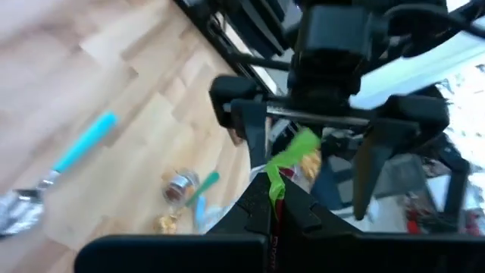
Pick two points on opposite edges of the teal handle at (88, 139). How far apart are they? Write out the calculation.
True span ≈ 11.0 cm
Edge pixels: (58, 170), (114, 114)
Span in the image = √((114 - 58)² + (170 - 114)²) = 79 px
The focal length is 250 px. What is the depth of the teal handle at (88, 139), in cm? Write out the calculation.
Depth = focal length · true span / span in the image = 250 · 11.0 / 79 = 34.8 cm
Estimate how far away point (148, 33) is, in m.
0.50
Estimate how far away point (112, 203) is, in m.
0.32
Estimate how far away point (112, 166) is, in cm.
34.3
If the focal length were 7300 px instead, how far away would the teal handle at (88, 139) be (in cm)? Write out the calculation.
Depth = focal length · true span / span in the image = 7300 · 11.0 / 79 = 1016.5 cm
